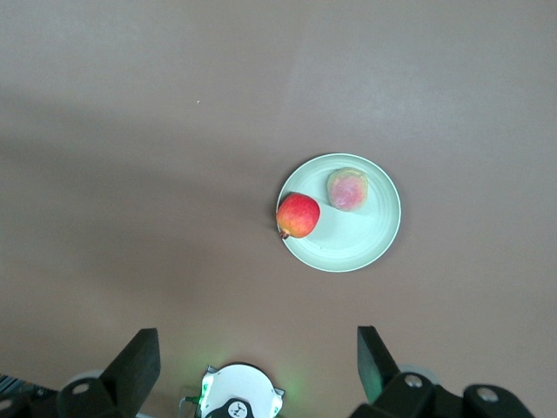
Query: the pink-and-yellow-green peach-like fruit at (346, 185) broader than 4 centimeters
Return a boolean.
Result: true
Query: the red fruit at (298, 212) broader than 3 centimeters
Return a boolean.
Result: true
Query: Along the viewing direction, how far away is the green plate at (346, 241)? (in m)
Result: roughly 0.646 meters
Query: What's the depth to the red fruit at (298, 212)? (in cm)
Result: roughly 57.2 centimeters
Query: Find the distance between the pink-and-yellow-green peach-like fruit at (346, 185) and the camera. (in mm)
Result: roughly 562 millimeters
